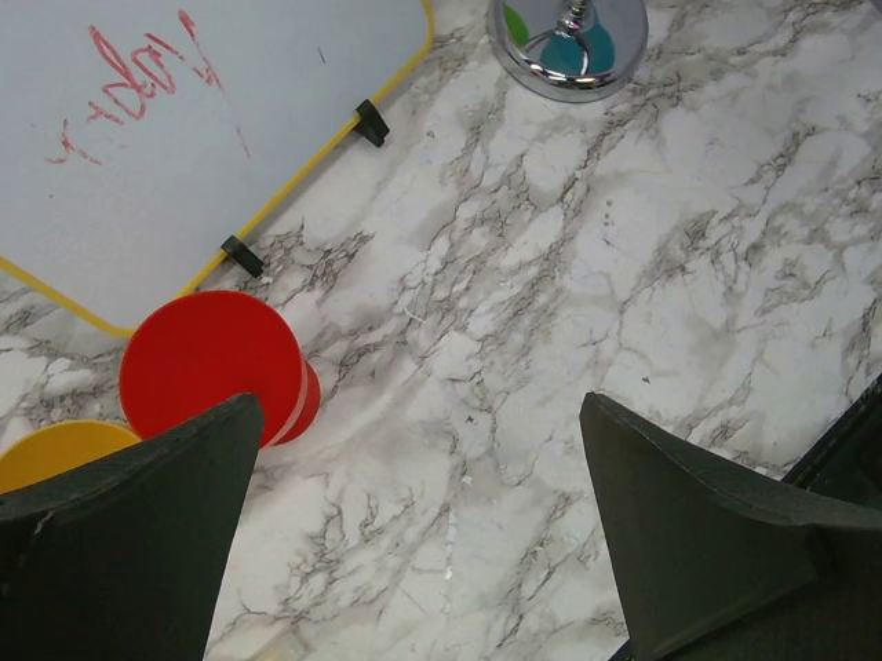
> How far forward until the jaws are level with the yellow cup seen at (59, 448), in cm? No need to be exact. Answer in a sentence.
Projected onto the approach axis, the distance from the fingertips to the yellow cup seen at (59, 448) comes to 4 cm.
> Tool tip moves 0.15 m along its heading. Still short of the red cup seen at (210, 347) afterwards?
No.
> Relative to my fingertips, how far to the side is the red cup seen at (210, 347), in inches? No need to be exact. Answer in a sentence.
The lateral shift required before the jaws line up with the red cup seen at (210, 347) is 4 in to the left.
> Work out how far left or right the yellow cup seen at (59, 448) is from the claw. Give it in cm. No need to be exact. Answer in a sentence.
To line the gripper up with the yellow cup seen at (59, 448), it needs to move 17 cm to the left.
